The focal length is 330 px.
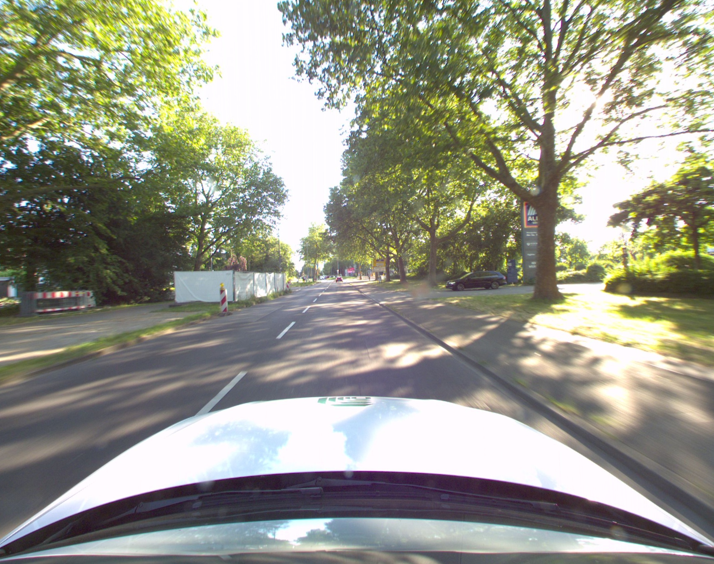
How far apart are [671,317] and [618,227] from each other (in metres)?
14.6

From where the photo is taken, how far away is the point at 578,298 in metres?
16.7

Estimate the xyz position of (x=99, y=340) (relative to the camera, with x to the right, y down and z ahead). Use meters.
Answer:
(-7.51, 1.68, 9.17)

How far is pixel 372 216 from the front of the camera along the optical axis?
3541cm

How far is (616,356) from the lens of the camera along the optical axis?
6018 mm

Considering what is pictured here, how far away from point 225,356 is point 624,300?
16808mm

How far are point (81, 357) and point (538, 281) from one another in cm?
1681

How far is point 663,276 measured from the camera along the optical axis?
17100mm

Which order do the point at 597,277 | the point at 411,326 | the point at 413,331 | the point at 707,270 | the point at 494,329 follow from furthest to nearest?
1. the point at 597,277
2. the point at 707,270
3. the point at 411,326
4. the point at 413,331
5. the point at 494,329

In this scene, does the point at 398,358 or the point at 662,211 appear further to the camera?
the point at 662,211

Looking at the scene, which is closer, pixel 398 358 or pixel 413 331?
pixel 398 358

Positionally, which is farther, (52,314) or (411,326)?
(52,314)

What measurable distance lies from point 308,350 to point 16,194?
52.0 feet

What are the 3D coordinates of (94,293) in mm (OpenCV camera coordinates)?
(-14549, 606, 17295)

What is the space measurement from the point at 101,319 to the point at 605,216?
2800cm

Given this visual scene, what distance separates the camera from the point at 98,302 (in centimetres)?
1749

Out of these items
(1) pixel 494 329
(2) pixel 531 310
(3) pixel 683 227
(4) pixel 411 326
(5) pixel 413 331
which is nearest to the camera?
(1) pixel 494 329

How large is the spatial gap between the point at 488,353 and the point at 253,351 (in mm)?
5100

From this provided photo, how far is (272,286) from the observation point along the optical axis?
2739 centimetres

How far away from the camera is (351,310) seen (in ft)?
51.8

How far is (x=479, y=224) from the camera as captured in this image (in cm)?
3886

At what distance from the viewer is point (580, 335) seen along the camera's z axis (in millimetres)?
7652

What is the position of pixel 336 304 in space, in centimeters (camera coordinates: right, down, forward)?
(-127, 131, 1961)
